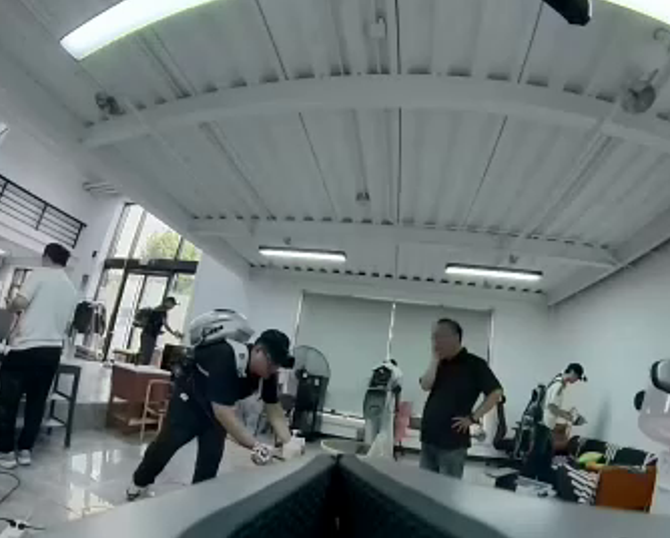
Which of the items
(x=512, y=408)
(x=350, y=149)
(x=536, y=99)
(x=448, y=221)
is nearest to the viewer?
(x=536, y=99)

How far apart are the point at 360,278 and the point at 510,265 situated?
226.8 centimetres

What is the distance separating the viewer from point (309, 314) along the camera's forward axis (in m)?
4.995

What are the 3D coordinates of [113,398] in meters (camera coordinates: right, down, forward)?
(-2.496, 1.390, 2.728)

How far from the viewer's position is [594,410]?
2.803 meters

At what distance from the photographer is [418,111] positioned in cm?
196.4

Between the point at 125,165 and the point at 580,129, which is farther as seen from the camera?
the point at 125,165

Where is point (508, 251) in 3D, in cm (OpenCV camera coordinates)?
(192.7, -22.4, 313.9)

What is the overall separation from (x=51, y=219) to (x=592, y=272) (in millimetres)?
10115

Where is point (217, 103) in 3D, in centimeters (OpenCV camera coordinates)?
(-79.9, -116.6, 192.9)

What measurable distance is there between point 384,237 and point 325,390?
2.541 meters

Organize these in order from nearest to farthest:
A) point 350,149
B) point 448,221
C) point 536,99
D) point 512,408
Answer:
point 536,99 → point 350,149 → point 448,221 → point 512,408

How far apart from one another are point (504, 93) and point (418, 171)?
41.12 inches

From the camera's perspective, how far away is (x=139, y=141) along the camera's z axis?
2.499 meters

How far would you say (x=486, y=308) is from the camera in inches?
179.35

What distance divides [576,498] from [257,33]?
4.250 meters

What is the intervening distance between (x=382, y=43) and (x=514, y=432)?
5.114 metres

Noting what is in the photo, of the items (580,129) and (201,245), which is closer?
(580,129)

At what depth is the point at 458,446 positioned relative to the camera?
5.499 feet

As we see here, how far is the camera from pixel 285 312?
16.251ft

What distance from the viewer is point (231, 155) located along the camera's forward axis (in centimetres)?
265.8

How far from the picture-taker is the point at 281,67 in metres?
1.762

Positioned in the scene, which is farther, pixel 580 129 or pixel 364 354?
pixel 364 354
